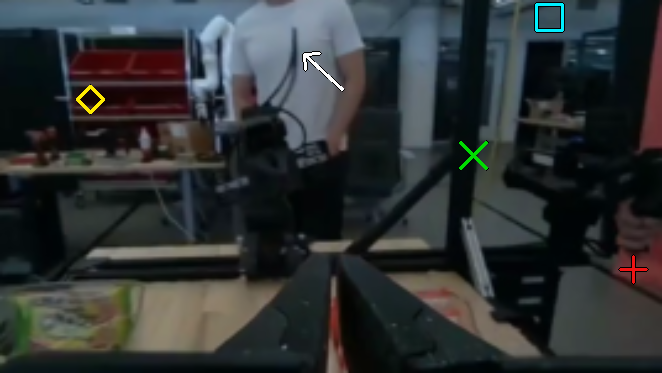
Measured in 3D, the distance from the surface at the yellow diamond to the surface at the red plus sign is 4.78 meters.
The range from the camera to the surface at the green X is 0.79 meters.
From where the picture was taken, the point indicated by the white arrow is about 1.37 meters away.
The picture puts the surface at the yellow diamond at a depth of 4.07 meters.
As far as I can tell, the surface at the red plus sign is 2.89 meters from the camera.
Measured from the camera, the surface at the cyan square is 4.91 meters away.
